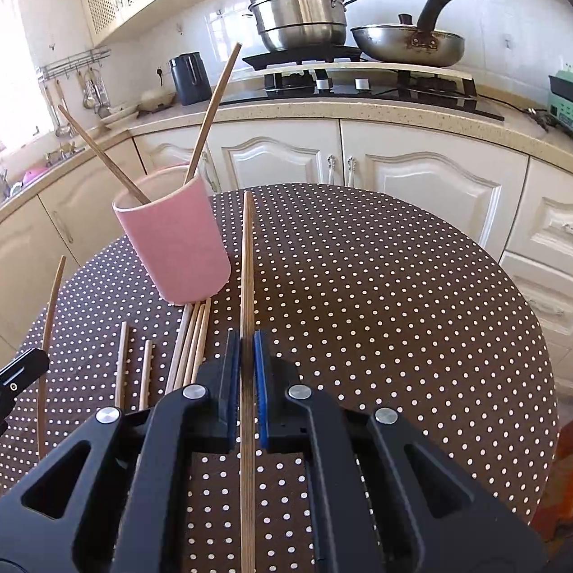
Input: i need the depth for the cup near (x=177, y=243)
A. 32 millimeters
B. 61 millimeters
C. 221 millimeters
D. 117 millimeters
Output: C.
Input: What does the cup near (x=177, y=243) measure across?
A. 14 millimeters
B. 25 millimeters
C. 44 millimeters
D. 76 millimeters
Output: D.
